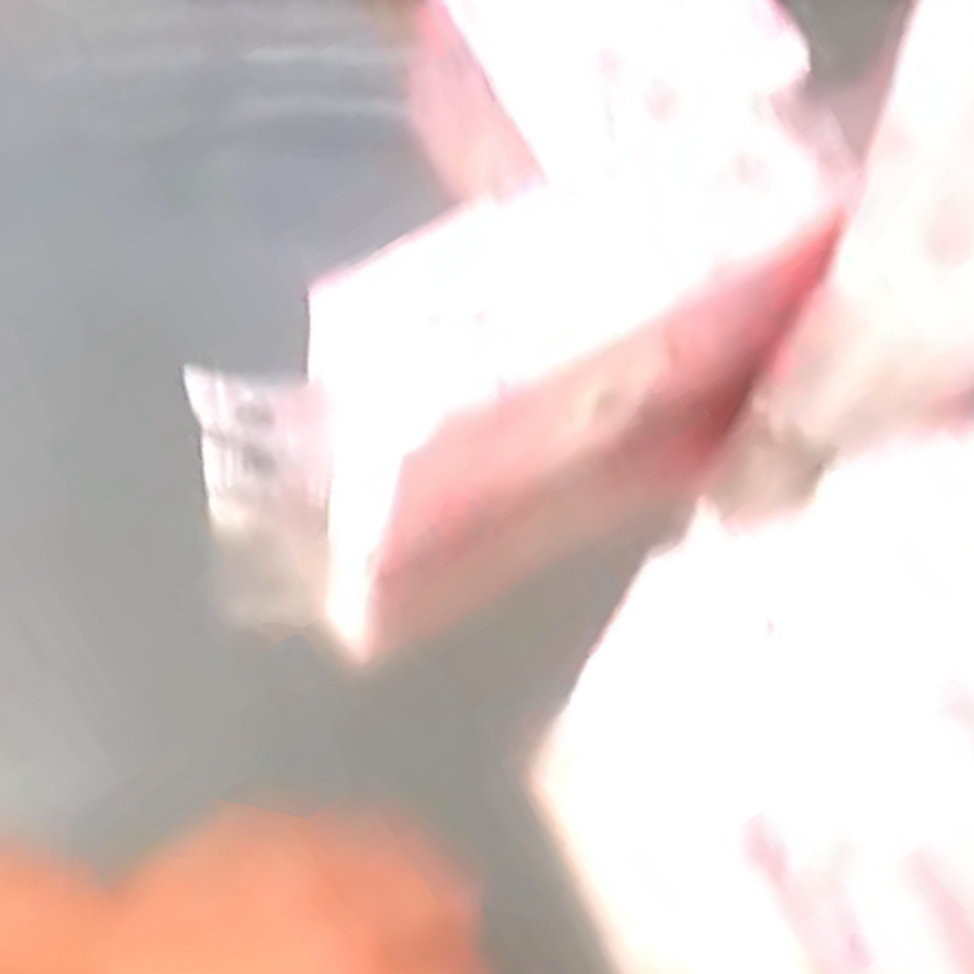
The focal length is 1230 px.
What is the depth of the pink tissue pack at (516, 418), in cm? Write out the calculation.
Opposite edges: (208, 514), (848, 182)
True size ≈ 35.4 cm
Size in the image = √((848 − 208)² + (514 − 182)²) = 721 px
Distance = focal length × true size / size in the image = 1230 × 35.4 / 721 = 60.4 cm
